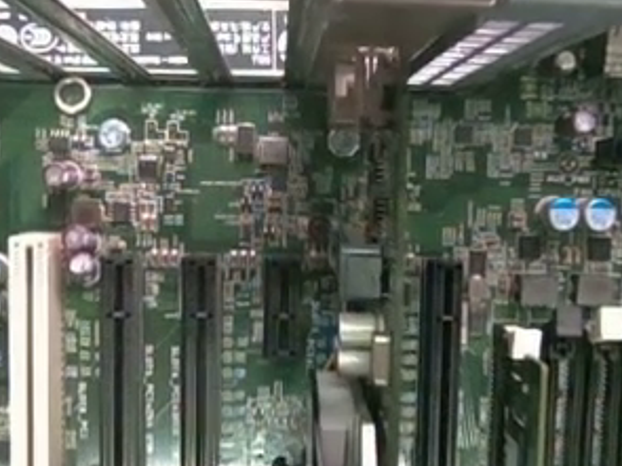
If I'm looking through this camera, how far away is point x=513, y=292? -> The camera is 21.7 centimetres from point x=513, y=292.
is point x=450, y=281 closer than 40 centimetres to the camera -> yes
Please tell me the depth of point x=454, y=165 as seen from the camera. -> About 21.5 centimetres from the camera.
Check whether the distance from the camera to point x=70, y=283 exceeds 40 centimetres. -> no
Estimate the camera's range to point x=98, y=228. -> Maybe 21.1 centimetres.
